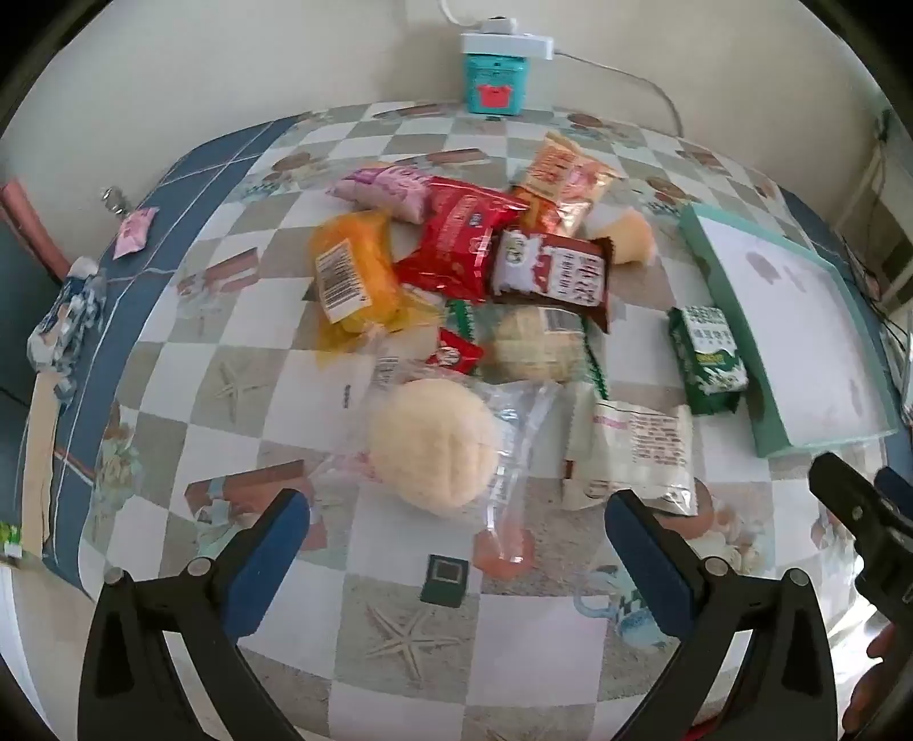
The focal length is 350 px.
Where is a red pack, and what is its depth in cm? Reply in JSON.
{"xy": [455, 353], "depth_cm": 18.3}
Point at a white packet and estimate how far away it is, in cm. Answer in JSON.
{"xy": [638, 448], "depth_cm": 15.8}
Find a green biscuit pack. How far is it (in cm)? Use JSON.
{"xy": [711, 366], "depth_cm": 17.0}
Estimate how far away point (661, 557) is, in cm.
6.8
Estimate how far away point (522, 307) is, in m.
0.192
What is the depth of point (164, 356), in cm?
20.9
